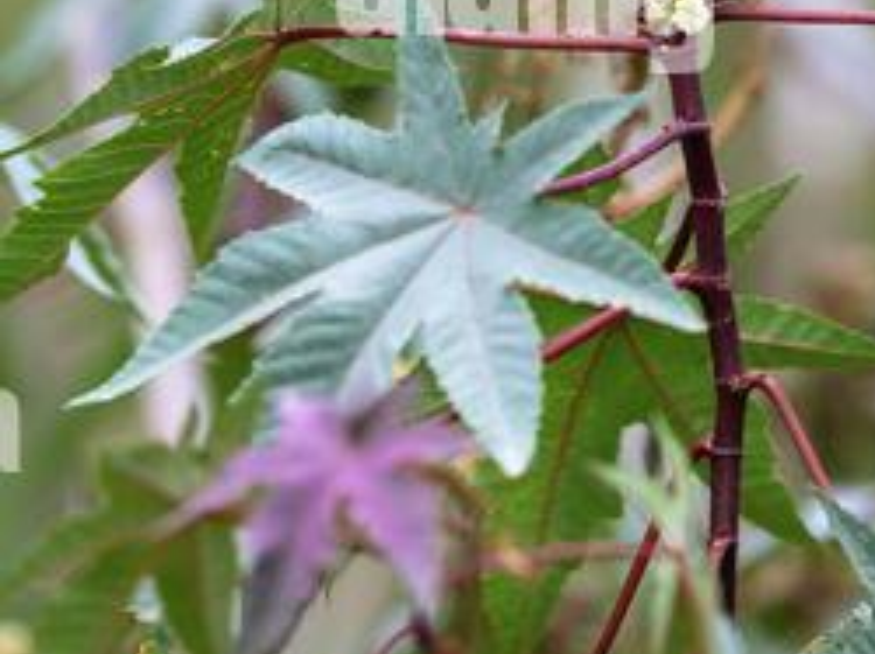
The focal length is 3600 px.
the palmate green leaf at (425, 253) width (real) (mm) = 177
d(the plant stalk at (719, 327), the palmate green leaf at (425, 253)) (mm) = 111
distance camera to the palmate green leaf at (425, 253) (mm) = 1117
